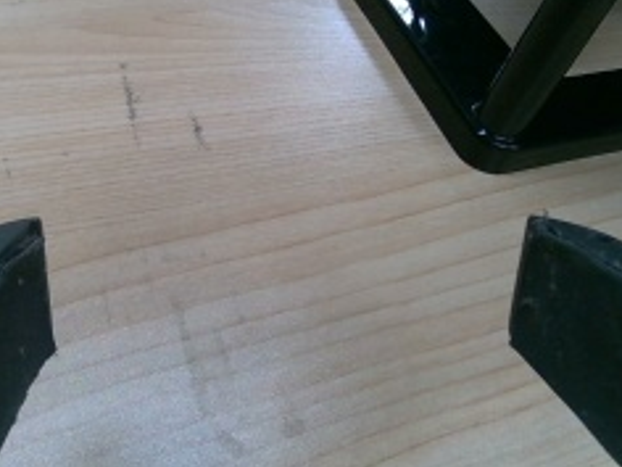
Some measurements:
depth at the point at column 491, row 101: 0.20 meters.
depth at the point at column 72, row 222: 0.17 meters.
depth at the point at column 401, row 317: 0.17 meters.
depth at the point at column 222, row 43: 0.23 meters.
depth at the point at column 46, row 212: 0.17 meters.
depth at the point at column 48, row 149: 0.18 meters.
